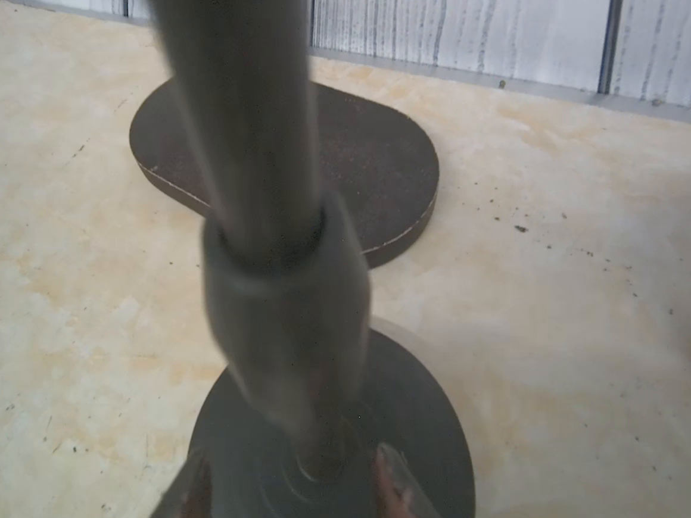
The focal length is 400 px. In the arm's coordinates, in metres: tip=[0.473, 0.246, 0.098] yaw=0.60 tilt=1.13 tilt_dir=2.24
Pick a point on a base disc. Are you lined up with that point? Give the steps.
Base disc: at (282, 515)
Going straight down, the gripper lands at: (324, 500)
Error right in the image ≈ -0.013 m
Error up in the image ≈ -0.007 m
Image right, in the arm's axes = (cos(yaw), sin(yaw)) = (cos(0.60), sin(0.60)) = (0.825, 0.565)
Image up, in the arm's axes = (-sin(yaw), cos(yaw)) = (-0.565, 0.825)
Move = error right · image right + error up · image up = -0.013 · (0.825, 0.565) + (-0.007) · (-0.565, 0.825) = (-0.007, -0.013) m
Target = tip + move = (0.473, 0.246) + (-0.007, -0.013) = (0.466, 0.233) m
Distance to move = √((-0.007)² + (-0.013)²) = 0.015 m
Lined up (within 0.02 m)? 0.015 < 0.02, so yes
